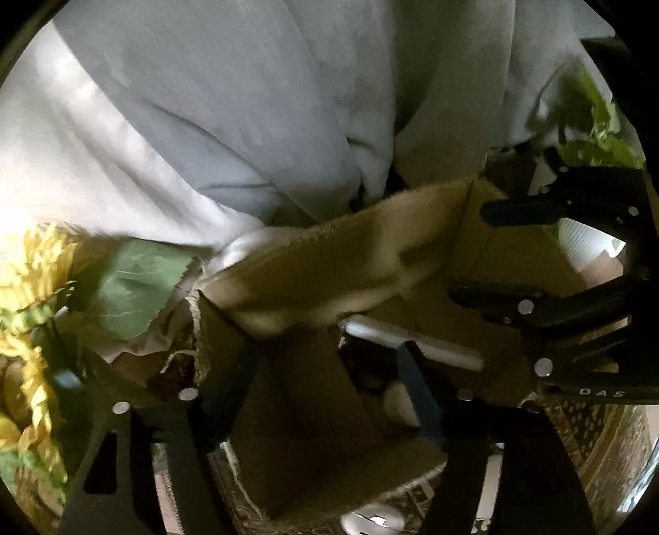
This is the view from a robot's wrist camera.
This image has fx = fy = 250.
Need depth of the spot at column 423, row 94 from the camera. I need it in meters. I'd say 0.146 m.
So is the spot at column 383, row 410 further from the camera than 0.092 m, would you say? yes
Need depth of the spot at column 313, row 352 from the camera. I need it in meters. Roughly 0.250 m.
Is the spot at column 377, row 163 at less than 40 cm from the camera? yes
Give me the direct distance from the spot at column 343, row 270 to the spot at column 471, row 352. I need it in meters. About 0.141 m.
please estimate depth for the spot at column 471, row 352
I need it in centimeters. The depth is 19.8 cm.
